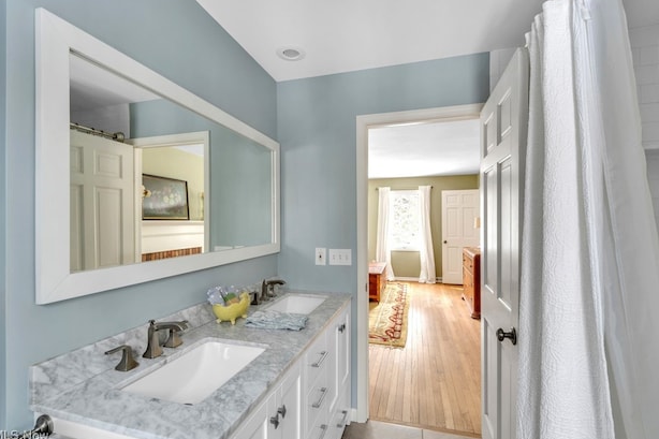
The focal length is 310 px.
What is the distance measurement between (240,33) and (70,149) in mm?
1167

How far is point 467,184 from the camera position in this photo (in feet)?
22.0

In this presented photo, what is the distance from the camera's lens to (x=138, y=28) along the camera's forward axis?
1.20 metres

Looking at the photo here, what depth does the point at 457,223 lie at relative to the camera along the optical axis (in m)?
6.69

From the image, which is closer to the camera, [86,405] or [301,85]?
[86,405]

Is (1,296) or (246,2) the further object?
(246,2)

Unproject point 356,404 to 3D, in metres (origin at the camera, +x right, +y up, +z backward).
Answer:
(0.19, -1.26, -2.12)

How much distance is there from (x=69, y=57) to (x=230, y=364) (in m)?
1.18

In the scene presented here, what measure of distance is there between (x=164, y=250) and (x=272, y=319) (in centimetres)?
55

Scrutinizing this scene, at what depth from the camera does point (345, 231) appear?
2157mm

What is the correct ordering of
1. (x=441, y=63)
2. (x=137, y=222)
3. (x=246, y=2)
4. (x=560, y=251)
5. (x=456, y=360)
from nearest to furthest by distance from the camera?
(x=560, y=251)
(x=137, y=222)
(x=246, y=2)
(x=441, y=63)
(x=456, y=360)

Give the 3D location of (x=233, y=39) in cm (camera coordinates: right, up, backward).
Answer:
(-54, 102, -177)

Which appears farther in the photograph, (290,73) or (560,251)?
(290,73)

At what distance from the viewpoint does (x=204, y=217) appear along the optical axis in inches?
60.5

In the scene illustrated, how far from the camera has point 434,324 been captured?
4123 millimetres

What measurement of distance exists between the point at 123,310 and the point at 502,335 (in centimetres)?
149

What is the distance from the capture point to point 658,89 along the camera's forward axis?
1.36 m

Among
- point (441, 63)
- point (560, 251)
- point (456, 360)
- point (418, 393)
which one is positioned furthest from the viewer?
point (456, 360)

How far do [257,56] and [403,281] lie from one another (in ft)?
19.7

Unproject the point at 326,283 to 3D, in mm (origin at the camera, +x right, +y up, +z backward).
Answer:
(-18, -453, -2189)

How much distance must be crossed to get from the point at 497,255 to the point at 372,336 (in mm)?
2473

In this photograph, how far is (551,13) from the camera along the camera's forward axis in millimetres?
1017

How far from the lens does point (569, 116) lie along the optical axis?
98cm
